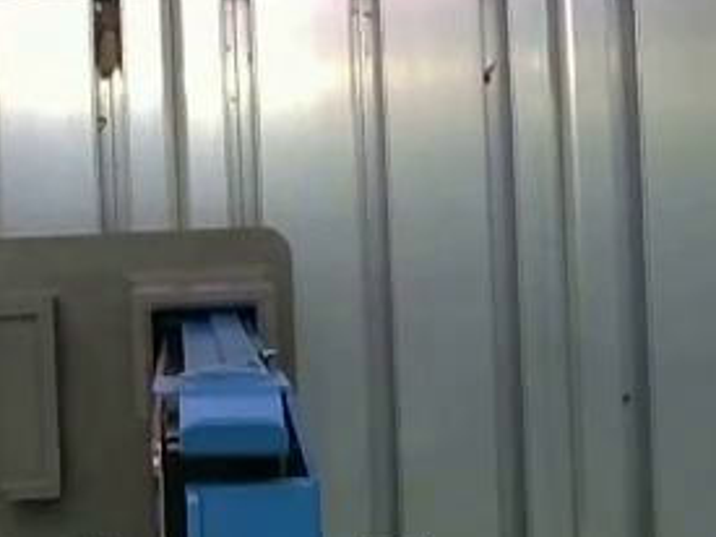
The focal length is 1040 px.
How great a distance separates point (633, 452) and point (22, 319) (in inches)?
7.69

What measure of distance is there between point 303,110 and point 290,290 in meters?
0.06

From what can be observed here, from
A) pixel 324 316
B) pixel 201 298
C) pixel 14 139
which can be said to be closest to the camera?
pixel 201 298

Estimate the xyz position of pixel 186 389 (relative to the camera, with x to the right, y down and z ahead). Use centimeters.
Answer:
(-2.7, 1.9, 16.4)

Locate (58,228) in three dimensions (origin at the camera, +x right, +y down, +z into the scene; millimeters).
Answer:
(-91, -12, 306)

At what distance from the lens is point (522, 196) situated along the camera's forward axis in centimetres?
33.3

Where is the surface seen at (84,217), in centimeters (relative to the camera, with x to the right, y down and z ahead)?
(-8.3, -1.5, 30.7)

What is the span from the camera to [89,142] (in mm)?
307

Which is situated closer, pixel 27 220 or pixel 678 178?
pixel 27 220

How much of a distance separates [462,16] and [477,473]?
0.464 feet

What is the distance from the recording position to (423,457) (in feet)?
1.09

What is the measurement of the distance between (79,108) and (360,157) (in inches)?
3.47

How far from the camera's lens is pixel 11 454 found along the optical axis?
293mm

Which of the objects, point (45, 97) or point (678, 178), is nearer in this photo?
point (45, 97)

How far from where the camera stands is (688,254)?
0.34m

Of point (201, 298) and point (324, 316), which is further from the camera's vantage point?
point (324, 316)

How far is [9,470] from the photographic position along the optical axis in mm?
293

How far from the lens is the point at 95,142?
0.31 m

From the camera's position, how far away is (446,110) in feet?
1.07

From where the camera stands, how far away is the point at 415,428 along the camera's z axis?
0.33 metres

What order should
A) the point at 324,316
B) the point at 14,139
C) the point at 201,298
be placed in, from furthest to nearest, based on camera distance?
1. the point at 324,316
2. the point at 14,139
3. the point at 201,298

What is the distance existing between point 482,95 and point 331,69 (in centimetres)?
4.8

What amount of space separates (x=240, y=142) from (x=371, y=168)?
41mm
